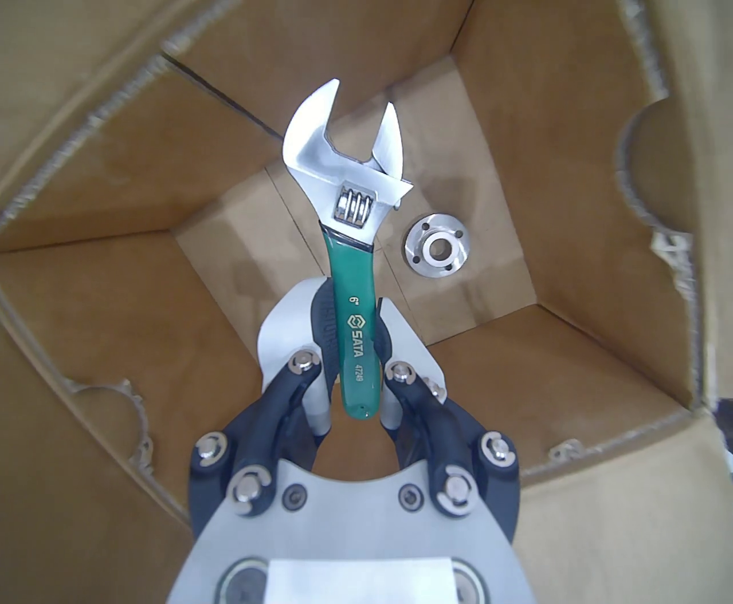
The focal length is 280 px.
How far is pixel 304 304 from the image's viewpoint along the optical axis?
0.313 feet

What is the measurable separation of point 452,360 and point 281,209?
21.5 cm

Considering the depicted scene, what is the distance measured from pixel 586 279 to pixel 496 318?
99mm

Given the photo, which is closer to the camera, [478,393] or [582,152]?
[582,152]

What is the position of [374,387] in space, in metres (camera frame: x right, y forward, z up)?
(0.004, 0.141, -0.044)

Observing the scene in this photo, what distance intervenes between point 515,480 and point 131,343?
0.239m

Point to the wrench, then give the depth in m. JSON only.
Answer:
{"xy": [349, 286], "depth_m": 0.122}

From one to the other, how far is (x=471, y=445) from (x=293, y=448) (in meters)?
0.050

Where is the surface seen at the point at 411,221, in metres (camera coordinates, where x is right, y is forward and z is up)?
(0.041, 0.253, 0.074)

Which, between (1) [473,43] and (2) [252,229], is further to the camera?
(2) [252,229]

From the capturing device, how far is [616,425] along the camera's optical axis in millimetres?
152

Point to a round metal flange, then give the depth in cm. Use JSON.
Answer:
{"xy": [436, 247], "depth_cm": 25.7}

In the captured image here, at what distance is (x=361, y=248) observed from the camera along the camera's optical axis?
11.4 centimetres

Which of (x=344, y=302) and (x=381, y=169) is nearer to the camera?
(x=381, y=169)

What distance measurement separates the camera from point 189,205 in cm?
23.1

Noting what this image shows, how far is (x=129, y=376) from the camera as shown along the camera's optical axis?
17.3 cm

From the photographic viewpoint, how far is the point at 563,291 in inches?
8.68

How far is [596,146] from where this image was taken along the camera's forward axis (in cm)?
13.4

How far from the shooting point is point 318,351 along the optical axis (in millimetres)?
90
